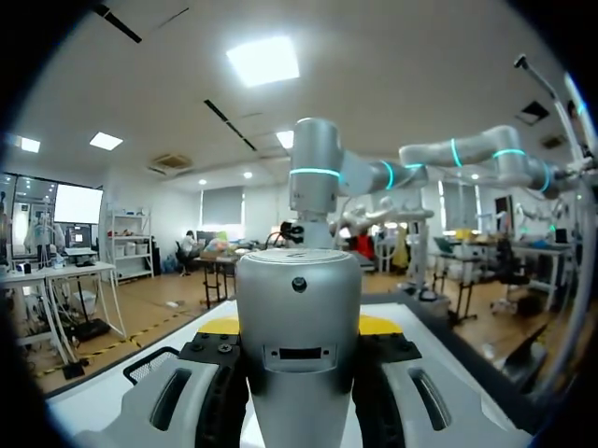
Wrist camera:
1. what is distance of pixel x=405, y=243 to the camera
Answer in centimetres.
403.2 centimetres.
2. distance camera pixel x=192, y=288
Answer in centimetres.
320.1 centimetres.
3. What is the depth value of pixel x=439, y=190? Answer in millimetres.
4533 millimetres.
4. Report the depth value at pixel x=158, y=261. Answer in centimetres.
405.0 centimetres.
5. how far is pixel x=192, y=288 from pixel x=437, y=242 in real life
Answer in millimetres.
4098 millimetres.
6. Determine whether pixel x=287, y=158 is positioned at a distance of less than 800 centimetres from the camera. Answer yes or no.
Yes.
